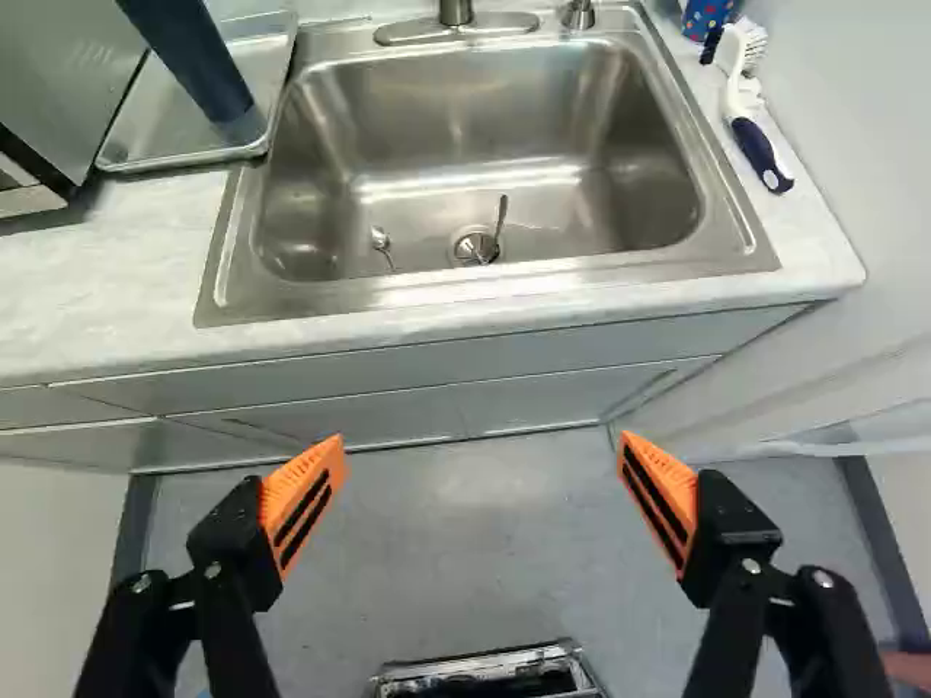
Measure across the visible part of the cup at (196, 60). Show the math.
Actual size ≈ 6.7 cm
Edges: (176, 77), (223, 40)
Apparent size = √((223 − 176)² + (77 − 40)²) = 60 px
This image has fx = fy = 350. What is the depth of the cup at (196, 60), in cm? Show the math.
Distance = focal length × actual size ÷ apparent size = 350 × 6.7 ÷ 60 = 39.1 cm
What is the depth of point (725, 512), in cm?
11.0
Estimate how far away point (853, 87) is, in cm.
30.5
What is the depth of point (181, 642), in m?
0.105
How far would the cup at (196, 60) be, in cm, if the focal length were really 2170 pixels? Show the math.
Distance = focal length × actual size ÷ apparent size = 2170 × 6.7 ÷ 60 = 242.3 cm
